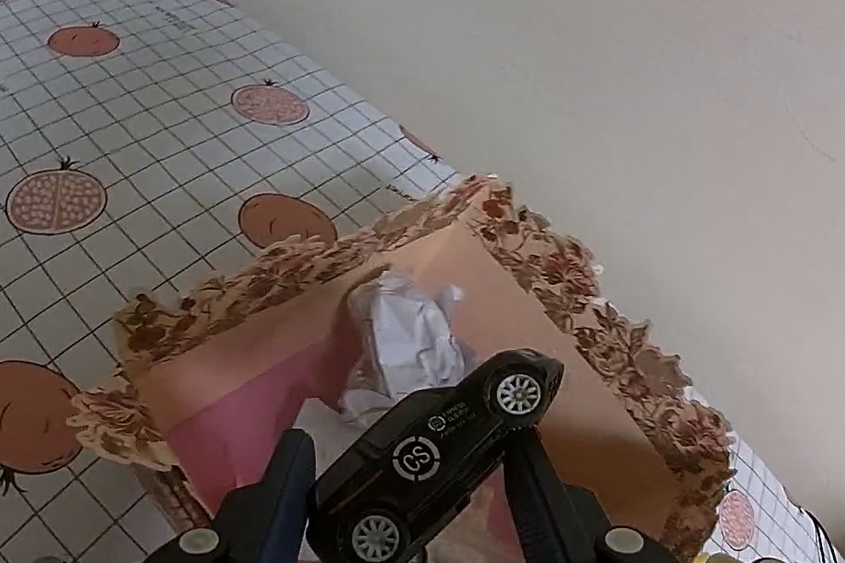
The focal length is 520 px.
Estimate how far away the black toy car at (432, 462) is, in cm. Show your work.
Real size: about 2.5 cm
Opposite edges: (379, 420), (471, 492)
Apparent size = sqrt((471 - 379)^2 + (492 - 420)^2) = 117 px
Depth = focal length * real size / apparent size = 520 * 2.5 / 117 = 11.1 cm
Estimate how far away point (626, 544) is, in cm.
7.3
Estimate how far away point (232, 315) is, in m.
0.203
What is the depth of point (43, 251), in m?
0.262
